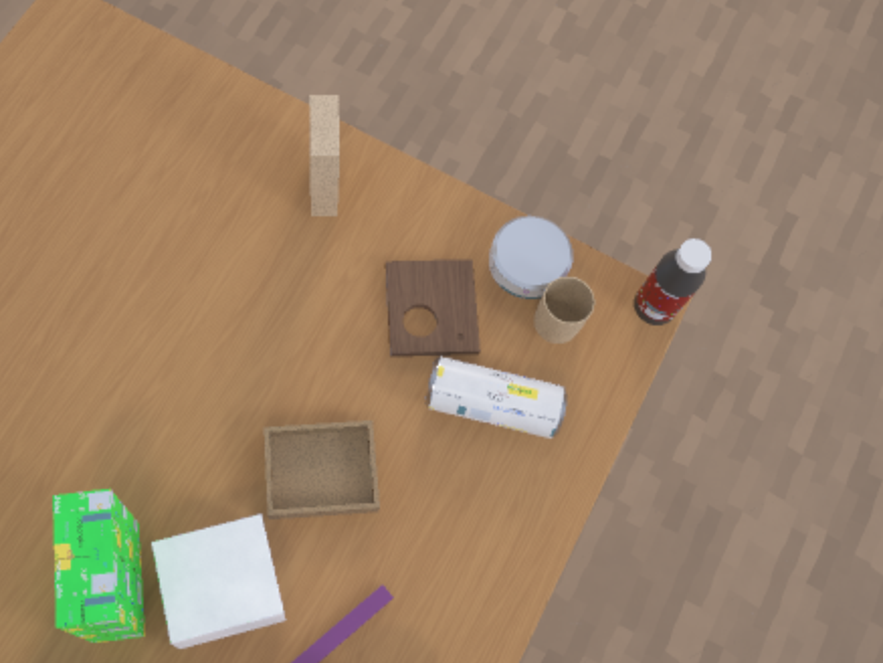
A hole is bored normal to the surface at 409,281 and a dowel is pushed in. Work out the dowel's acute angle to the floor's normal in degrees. 0
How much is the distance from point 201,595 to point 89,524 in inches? 5
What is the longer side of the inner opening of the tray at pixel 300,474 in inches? 4
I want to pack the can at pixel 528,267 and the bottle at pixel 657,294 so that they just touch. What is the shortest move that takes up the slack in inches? 3
